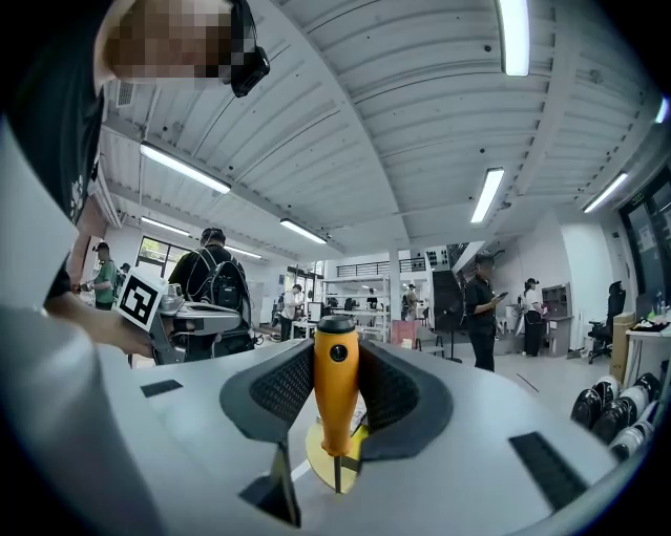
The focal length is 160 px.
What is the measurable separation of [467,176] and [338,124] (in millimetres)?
1869

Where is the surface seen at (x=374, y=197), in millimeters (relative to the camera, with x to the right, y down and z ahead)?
(640, -1157, 2462)

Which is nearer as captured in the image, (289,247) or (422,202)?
(422,202)

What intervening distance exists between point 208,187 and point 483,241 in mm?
6129

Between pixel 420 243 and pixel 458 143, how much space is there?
280.7 centimetres

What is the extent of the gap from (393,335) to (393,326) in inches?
7.59

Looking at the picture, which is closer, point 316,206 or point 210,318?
point 210,318

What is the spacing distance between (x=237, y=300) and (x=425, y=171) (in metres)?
2.543

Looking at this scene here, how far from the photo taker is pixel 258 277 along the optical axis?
586.4 centimetres

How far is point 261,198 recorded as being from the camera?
2.557m

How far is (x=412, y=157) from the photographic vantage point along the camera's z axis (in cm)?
160.7

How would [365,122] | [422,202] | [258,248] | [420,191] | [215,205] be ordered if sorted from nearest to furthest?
[365,122], [420,191], [422,202], [215,205], [258,248]

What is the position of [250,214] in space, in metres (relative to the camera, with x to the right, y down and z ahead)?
(-1.855, -1.163, 3.147)

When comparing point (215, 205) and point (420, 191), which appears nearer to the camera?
point (420, 191)

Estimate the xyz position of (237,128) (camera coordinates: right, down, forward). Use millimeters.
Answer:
(-1088, -1550, 1260)

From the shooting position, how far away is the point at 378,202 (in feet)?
8.461

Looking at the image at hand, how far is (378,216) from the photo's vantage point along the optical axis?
9.079 feet

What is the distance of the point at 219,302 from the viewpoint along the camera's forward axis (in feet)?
3.019

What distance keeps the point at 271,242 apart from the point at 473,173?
5.073 metres

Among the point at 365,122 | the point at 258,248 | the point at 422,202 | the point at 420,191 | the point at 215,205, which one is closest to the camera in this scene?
the point at 365,122

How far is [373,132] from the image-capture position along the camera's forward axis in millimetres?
1371

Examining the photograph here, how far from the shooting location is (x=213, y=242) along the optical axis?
3.711 feet

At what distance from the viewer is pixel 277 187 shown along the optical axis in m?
2.325
